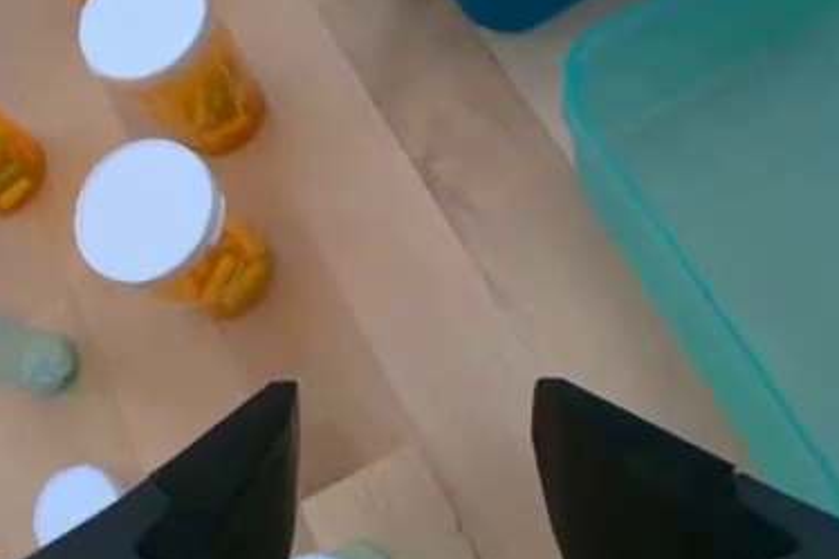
Where is the teal tray at pixel <819, 102> relative to my fingertips, in my own frame? [meters]

Looks like 0.141 m right, 0.031 m up and 0.146 m forward.

distance left right from fingers to the cap at pixel <153, 200>? [meters]

That's 0.067 m left.

Along the line the hand is pointing, how far ahead of the fingertips does the cap at pixel <153, 200> lie? [meters]

Estimated 0.104 m.

